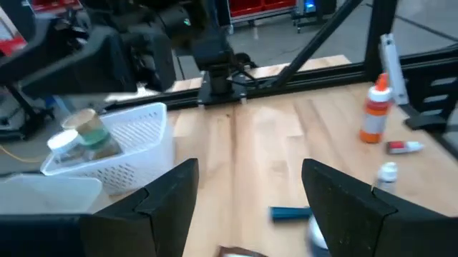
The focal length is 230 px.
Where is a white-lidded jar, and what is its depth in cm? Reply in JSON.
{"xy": [64, 143], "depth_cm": 36.2}
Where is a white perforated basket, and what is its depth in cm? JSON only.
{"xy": [126, 170], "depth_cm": 36.3}
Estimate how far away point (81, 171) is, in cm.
34.8
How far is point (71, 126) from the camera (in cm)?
39.3
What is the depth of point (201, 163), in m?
0.431
